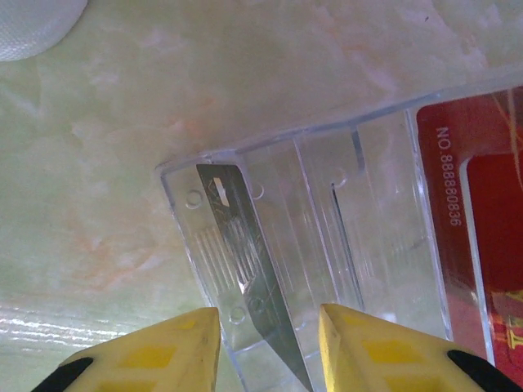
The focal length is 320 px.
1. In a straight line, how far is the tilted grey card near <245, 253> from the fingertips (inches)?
about 2.4 inches
